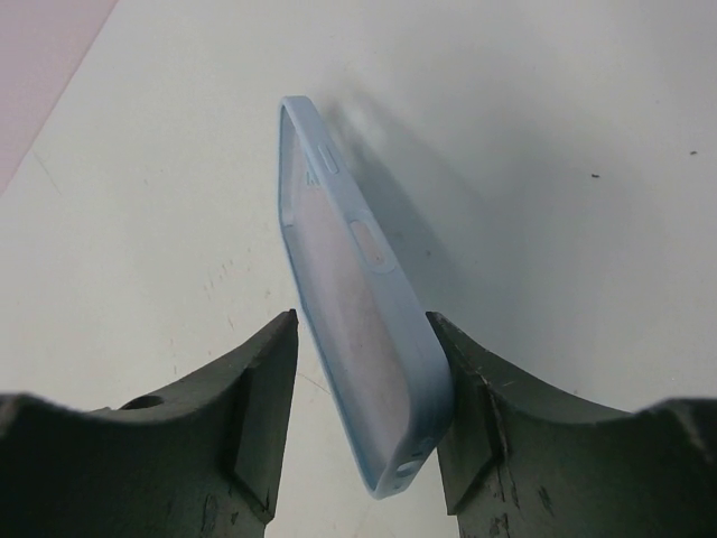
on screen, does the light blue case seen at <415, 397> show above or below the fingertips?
Below
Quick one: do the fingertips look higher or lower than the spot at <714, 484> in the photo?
Higher
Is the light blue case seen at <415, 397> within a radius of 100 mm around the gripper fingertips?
Yes
